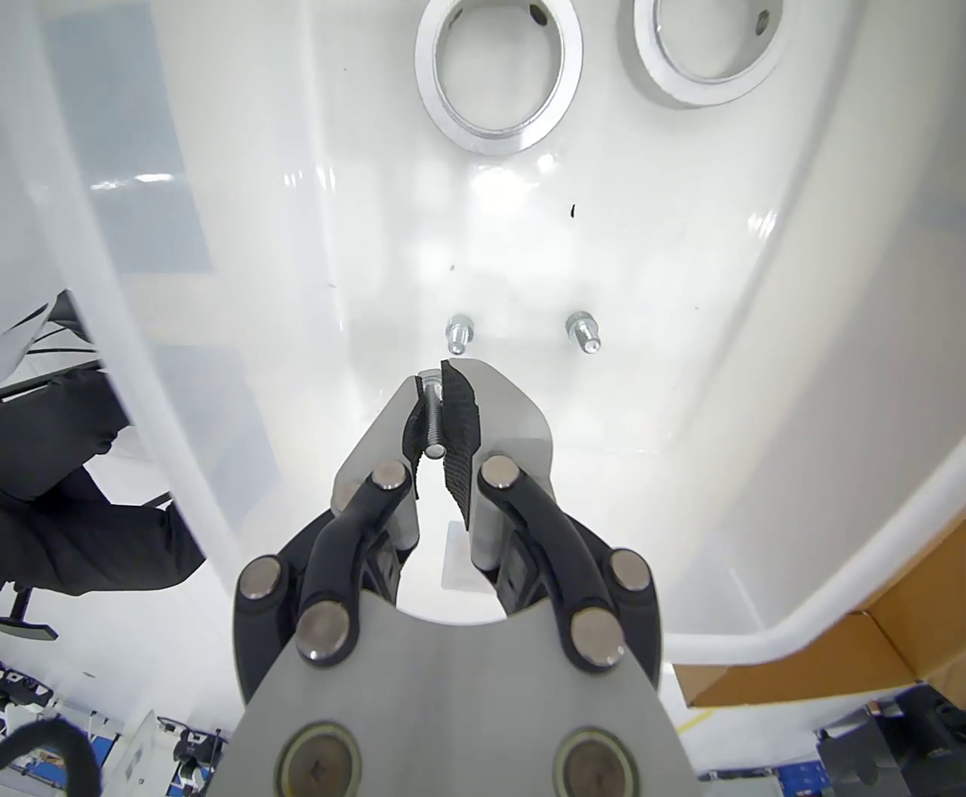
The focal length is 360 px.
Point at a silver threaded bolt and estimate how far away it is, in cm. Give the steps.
Position in the image: (434, 399)
Opposite edges: (429, 370), (436, 459)
Span in the image = √((436 - 429)² + (459 - 370)²) = 89 px
Real span ≈ 3.1 cm
Depth = focal length × real span / span in the image = 360 × 3.1 / 89 = 12.5 cm
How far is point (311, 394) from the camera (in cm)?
18.9
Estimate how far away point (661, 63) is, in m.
0.098
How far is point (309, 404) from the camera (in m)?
0.193
